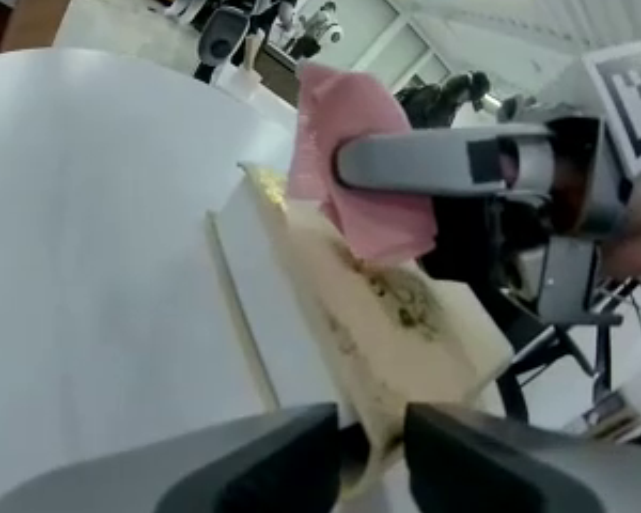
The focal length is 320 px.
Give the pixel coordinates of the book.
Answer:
(370, 296)

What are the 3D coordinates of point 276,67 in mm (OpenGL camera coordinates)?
(-466, 1826, -2871)

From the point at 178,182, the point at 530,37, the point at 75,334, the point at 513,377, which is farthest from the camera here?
the point at 530,37

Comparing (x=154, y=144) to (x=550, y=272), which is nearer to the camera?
(x=550, y=272)

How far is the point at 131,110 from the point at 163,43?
416.5cm

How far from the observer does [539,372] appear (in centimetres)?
110.7

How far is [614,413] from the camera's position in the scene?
1236mm

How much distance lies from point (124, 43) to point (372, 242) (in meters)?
3.70

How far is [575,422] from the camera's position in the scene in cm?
137.0

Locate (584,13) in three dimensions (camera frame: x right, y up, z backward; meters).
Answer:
(2.202, 2.121, -1.788)

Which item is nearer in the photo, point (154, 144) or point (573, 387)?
point (154, 144)

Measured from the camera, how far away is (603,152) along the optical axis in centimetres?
12.1

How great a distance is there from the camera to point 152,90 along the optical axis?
26.0cm

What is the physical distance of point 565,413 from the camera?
1.06 m

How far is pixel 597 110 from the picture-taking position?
122 mm

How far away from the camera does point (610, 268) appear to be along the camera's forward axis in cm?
15.0

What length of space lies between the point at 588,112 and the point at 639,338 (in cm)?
140.3

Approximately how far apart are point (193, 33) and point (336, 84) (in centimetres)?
572.5

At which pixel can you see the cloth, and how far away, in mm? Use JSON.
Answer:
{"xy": [394, 225], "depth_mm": 166}
